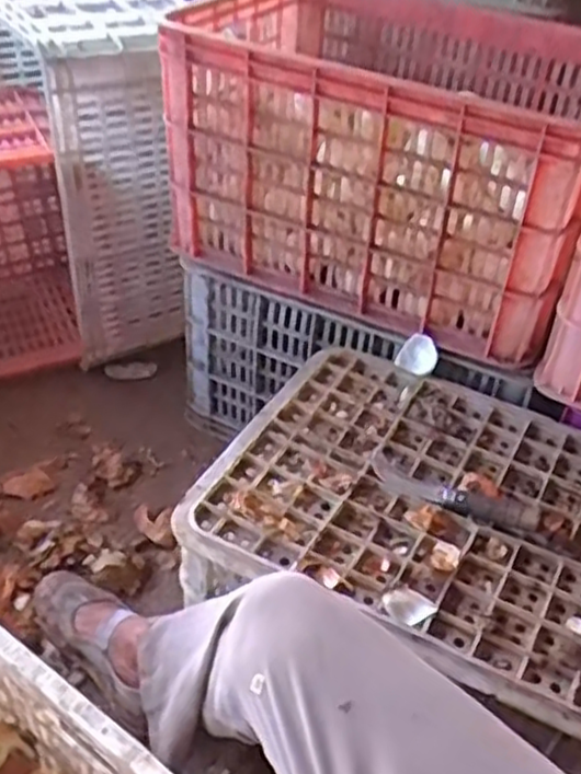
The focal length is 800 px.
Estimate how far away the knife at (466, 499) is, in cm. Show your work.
Edges: (371, 466), (538, 525)
True size across the line of sight ≈ 17.7 cm
Size in the image = √((538 - 371)² + (525 - 466)²) = 177 px
Depth = focal length × true size / size in the image = 800 × 17.7 / 177 = 80.0 cm
